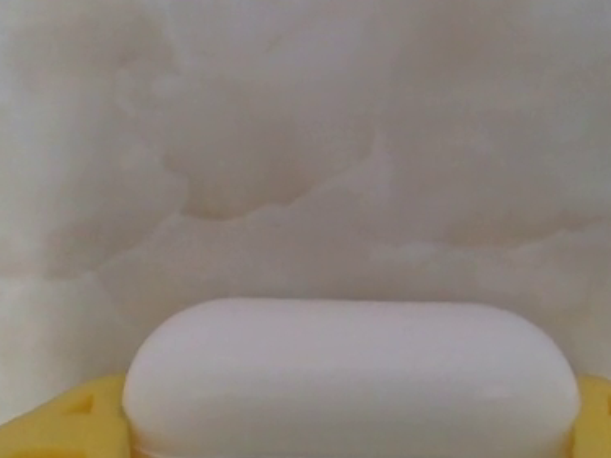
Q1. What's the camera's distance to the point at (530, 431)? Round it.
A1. Its depth is about 7 cm.

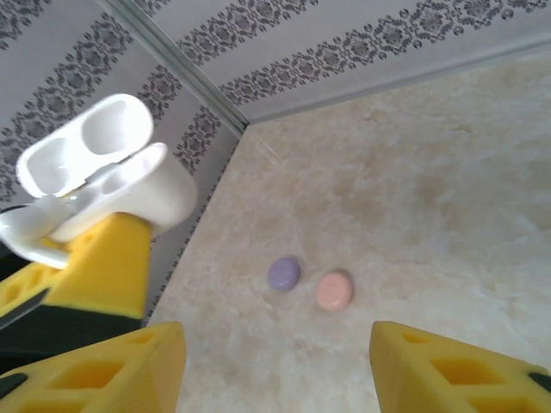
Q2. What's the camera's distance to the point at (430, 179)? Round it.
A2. Its depth is about 44 cm.

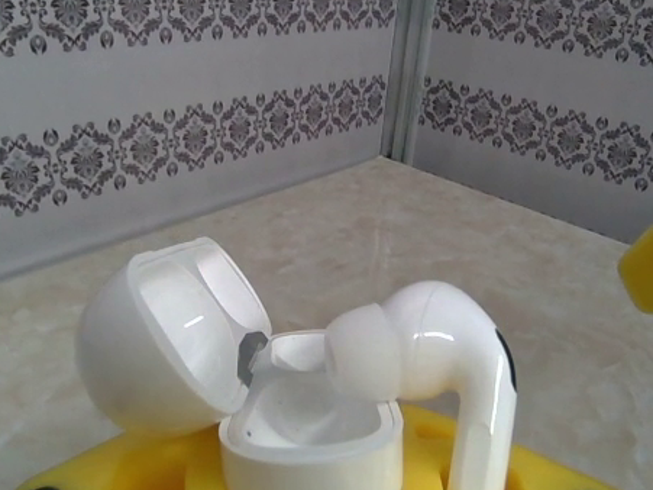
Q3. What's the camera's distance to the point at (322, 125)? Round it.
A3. Its depth is about 73 cm.

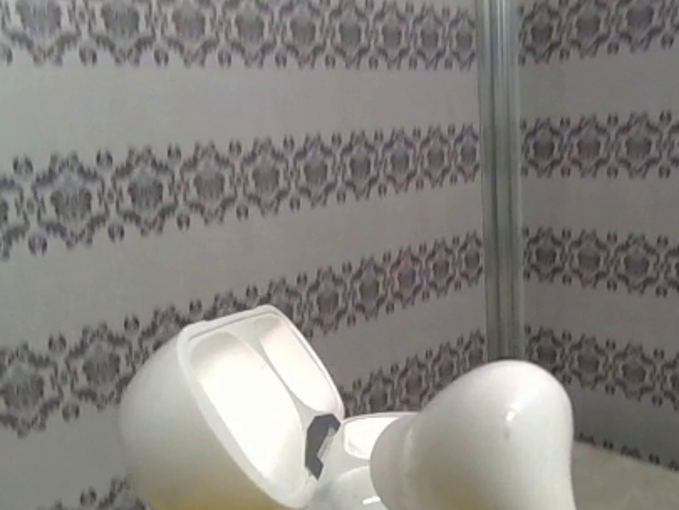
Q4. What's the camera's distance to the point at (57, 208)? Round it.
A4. Its depth is about 52 cm.

